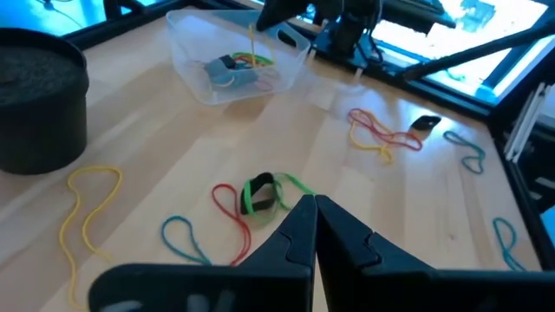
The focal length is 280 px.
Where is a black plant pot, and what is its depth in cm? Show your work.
Position in the image: (43, 64)
Edge pixels: (44, 34), (44, 172)
Span in pixels = 172 - 34 = 138 px
Physical span: about 13.6 cm
Distance from the camera = focal length * physical span / span in pixels = 280 * 13.6 / 138 = 27.6 cm
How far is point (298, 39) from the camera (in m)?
0.47
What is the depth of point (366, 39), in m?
0.65
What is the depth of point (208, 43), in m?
0.53
